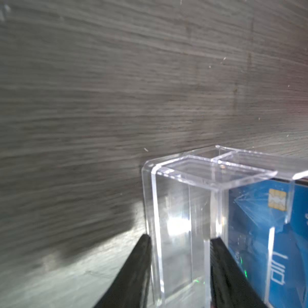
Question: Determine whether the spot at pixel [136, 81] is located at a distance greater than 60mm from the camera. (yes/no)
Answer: Yes

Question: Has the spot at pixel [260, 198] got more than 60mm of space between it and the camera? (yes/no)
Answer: Yes

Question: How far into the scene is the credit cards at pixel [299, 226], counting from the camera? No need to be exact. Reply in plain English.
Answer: Depth: 84mm.

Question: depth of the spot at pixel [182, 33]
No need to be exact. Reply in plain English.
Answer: Its depth is about 97mm.

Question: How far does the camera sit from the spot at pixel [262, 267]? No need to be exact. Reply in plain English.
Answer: Depth: 103mm.

